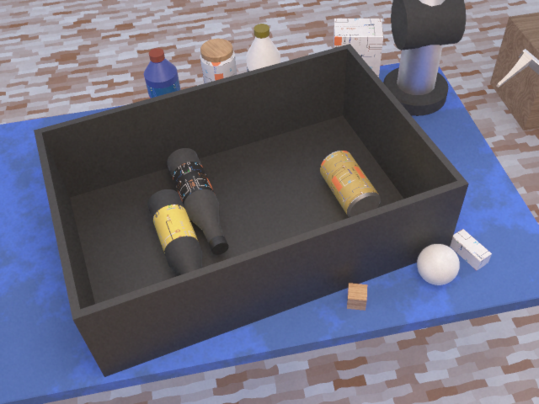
which of the cube at (357,296) and point (280,206) does the camera see from farther away
Use a full sentence.
Measured from the camera, the farther of the cube at (357,296) and point (280,206) is point (280,206).
How far off is the ball at (438,264) from whoever took this picture? Use a full sentence.
The depth of the ball at (438,264) is 96.2 centimetres.
Which is closer to where the photo was taken from, point (96,34) or the bottle at (175,231)? Use a full sentence.
In the comparison between point (96,34) and the bottle at (175,231), the closer to the camera is the bottle at (175,231).
What depth does the camera see the can at (349,183) at? Use a full sentence.
In camera coordinates, the can at (349,183) has a depth of 107.5 centimetres.
Would you say point (277,98) or point (431,224) is farther from the camera? Use a full sentence.
From the camera's viewpoint, the farther of point (277,98) and point (431,224) is point (277,98).
